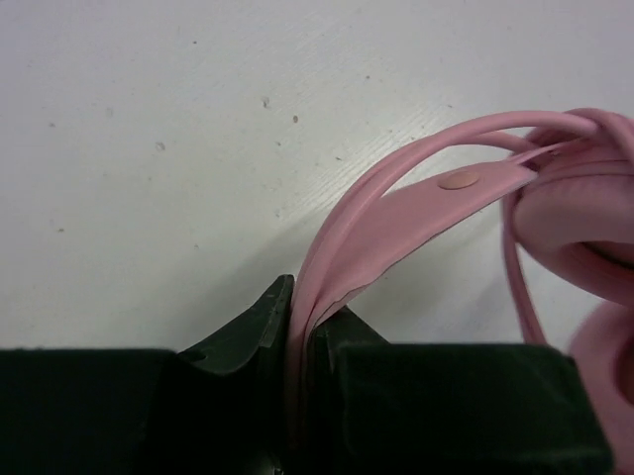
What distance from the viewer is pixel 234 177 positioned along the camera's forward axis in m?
0.304

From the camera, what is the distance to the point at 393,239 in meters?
0.104

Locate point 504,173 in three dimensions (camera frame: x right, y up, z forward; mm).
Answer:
(52, 20, 109)

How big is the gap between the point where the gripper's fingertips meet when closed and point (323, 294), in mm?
51

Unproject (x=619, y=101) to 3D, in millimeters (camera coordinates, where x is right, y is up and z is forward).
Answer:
(266, 125, 339)

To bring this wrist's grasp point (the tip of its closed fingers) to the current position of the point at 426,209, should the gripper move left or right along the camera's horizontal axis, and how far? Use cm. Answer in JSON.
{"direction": "right", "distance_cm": 3.6}

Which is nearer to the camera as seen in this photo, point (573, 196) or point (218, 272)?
point (573, 196)

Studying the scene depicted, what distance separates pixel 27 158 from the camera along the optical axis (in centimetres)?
28.7

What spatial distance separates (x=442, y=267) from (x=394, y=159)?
0.754 feet

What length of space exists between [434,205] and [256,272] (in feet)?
0.705

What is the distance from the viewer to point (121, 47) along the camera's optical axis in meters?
0.296

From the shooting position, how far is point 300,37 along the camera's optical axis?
311 mm

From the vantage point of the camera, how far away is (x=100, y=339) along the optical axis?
292 millimetres

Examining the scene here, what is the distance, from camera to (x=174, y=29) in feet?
0.986

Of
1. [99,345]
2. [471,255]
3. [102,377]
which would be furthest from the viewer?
[471,255]

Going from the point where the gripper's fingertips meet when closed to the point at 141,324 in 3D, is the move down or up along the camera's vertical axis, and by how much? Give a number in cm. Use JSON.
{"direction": "down", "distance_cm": 4.6}

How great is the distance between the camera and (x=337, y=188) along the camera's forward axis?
31.3cm

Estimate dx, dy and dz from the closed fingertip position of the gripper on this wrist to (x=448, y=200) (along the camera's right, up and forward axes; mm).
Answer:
(42, 28, -41)

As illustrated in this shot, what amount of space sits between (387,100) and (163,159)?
0.185 m

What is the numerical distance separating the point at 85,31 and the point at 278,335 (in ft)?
1.051

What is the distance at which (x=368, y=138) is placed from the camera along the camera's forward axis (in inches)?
12.43

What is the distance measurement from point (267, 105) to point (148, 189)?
0.375 ft

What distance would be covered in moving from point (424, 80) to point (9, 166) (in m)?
0.331

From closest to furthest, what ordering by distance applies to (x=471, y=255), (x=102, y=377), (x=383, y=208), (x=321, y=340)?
(x=102, y=377)
(x=321, y=340)
(x=383, y=208)
(x=471, y=255)

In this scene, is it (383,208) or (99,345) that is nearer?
(383,208)

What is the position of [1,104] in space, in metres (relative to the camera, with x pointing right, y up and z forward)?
(-0.238, 0.103, 0.286)

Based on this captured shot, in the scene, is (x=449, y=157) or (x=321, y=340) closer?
(x=321, y=340)
